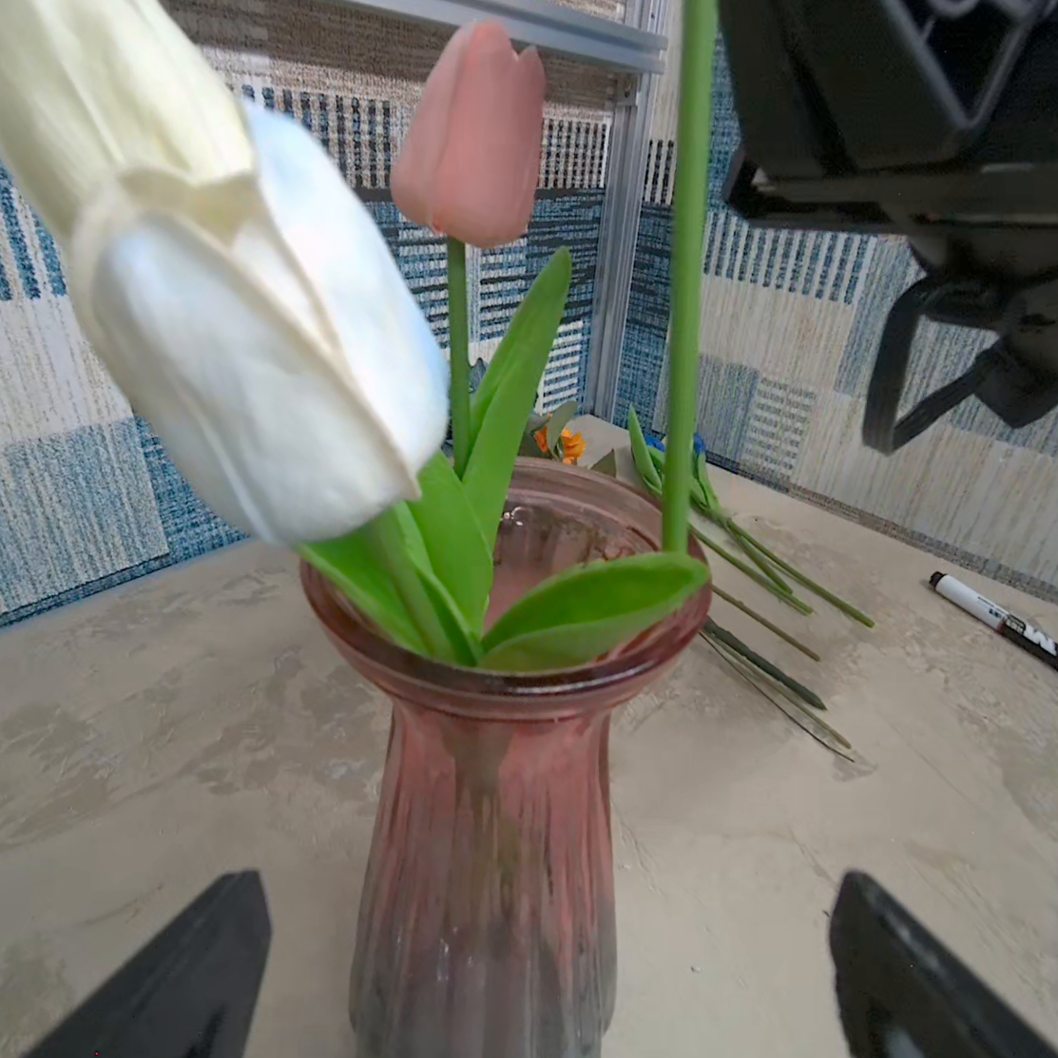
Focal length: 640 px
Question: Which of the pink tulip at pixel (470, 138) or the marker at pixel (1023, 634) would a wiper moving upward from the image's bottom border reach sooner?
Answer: the marker

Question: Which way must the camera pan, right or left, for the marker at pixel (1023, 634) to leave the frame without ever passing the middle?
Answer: left

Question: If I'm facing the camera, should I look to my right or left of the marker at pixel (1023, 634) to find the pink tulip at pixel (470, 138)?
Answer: right

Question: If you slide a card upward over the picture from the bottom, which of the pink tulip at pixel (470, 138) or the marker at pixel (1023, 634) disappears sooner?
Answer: the marker

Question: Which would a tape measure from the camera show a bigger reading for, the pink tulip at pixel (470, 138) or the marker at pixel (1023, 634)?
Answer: the marker

